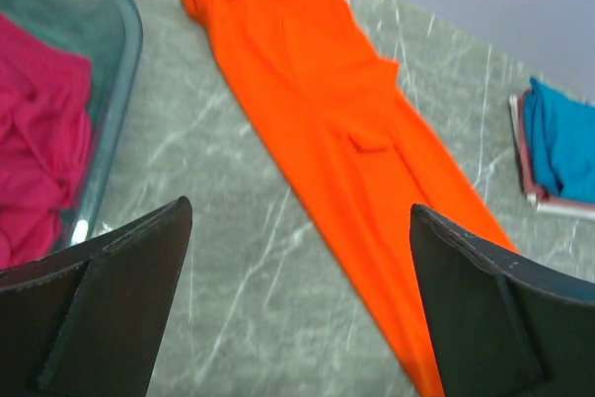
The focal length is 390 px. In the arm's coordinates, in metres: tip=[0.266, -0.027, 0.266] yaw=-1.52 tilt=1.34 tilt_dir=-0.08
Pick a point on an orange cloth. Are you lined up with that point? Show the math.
Orange cloth: at (358, 156)
Spot straight below the gripper: (174, 280)
Gap right in the image ≈ 0.198 m
Gap up in the image ≈ 0.166 m
Image right, in the arm's axes = (cos(yaw), sin(yaw)) = (cos(-1.52), sin(-1.52)) = (0.051, -0.999)
Image up, in the arm's axes = (-sin(yaw), cos(yaw)) = (0.999, 0.051)
Move = gap right · image right + gap up · image up = 0.198 · (0.051, -0.999) + 0.166 · (0.999, 0.051) = (0.176, -0.189) m
Target = tip + move = (0.266, -0.027) + (0.176, -0.189) = (0.442, -0.216) m
Distance to move = √(0.176² + (-0.189)²) = 0.258 m
Lined up (within 0.02 m)? 0.258 ≥ 0.02, so no
